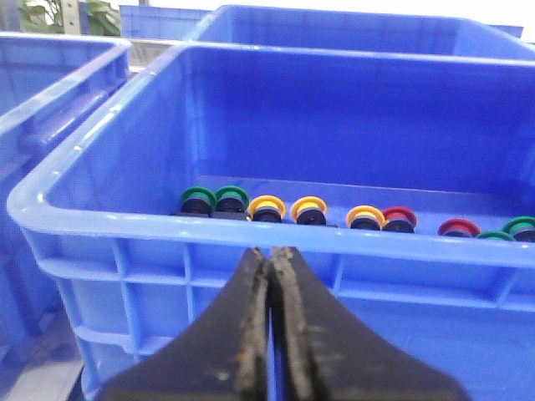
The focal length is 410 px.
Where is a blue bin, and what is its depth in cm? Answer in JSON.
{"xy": [232, 24], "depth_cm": 71.1}
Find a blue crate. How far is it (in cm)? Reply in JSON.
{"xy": [71, 81], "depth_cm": 31.6}
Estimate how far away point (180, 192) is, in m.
0.434
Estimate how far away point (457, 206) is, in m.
0.475
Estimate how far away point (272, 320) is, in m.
0.108
